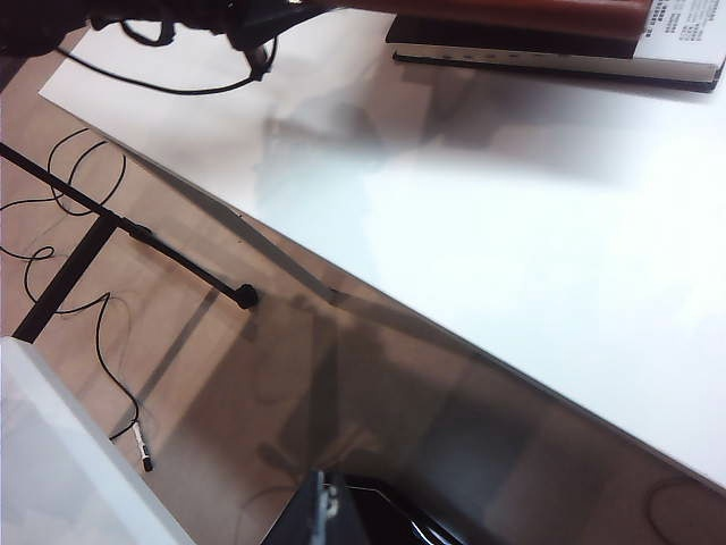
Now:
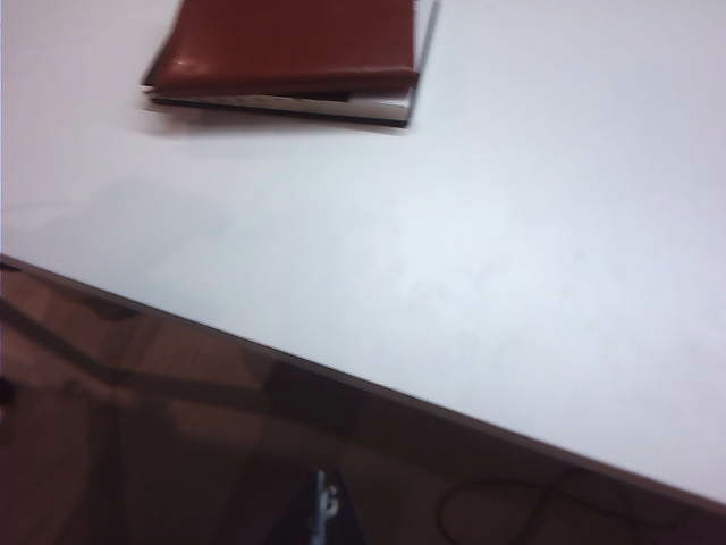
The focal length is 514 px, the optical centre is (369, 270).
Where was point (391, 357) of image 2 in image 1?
[657, 408]
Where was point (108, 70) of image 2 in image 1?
[352, 21]
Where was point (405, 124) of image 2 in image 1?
[710, 87]
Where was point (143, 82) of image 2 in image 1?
[388, 38]
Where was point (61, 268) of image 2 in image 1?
[304, 240]
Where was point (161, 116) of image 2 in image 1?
[403, 75]
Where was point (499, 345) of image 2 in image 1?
out of view
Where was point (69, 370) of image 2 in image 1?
[300, 285]
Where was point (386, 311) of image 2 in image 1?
[655, 347]
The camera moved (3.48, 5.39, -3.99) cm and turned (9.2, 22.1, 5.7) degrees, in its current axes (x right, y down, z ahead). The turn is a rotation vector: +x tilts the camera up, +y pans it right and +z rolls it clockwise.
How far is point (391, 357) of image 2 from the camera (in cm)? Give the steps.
In image 1: (657, 408)
Lens distortion: small
Corrected for the turn = (657, 408) rotated by (-9.2, -22.1, -5.7) degrees = (456, 459)
Parallax in y = 459 - 357 = 102 px
Pixels from centre = 459 - 270 = 189 px
Depth = (focal length × move down - pixels from centre × move ahead) / parallax = (514 × 5.39 - 189 × (-3.99)) / 102 = (2770.46 - (-754.11)) / 102 = 3524.57 / 102 = 34.6 cm
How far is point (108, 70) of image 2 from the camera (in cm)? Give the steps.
In image 1: (352, 21)
Lens distortion: small
Corrected for the turn = (352, 21) rotated by (-9.2, -22.1, -5.7) degrees = (126, 111)
Parallax in y = 111 - 70 = 41 px
Pixels from centre = 111 - 270 = -159 px
Depth = (focal length × move down - pixels from centre × move ahead) / parallax = (514 × 5.39 - (-159) × (-3.99)) / 41 = (2770.46 - 634.41) / 41 = 2136.05 / 41 = 52.1 cm
